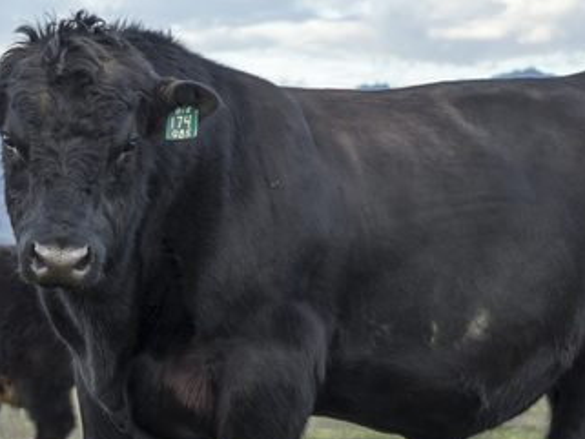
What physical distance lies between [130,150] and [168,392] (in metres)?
1.23

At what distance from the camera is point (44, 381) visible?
51.9 ft

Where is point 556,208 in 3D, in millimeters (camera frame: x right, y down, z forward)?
(1475, -61, 9250)

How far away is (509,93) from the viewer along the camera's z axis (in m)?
9.70

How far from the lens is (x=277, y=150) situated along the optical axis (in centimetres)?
862

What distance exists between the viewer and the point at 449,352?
347 inches

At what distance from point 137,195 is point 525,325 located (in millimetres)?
2309

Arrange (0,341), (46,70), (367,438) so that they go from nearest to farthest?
(46,70) < (0,341) < (367,438)

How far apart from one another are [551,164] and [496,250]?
701mm

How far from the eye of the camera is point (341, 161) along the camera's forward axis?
8832mm

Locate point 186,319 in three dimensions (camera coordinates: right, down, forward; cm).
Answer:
(-53, 50, 823)

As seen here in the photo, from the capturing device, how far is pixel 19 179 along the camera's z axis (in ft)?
26.4

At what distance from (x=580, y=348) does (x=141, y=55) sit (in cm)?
294

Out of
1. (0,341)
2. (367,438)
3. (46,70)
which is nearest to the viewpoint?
(46,70)

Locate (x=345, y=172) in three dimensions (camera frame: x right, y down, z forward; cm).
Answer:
(28, -25, 880)

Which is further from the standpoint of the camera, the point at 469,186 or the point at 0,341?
the point at 0,341

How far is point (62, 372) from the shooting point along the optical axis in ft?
51.9

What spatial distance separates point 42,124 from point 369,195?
1842 mm

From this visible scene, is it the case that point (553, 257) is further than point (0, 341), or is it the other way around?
point (0, 341)

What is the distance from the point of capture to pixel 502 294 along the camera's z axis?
353 inches

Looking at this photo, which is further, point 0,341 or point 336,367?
point 0,341

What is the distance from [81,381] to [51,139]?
158cm

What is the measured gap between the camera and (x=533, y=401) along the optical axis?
9.25 metres
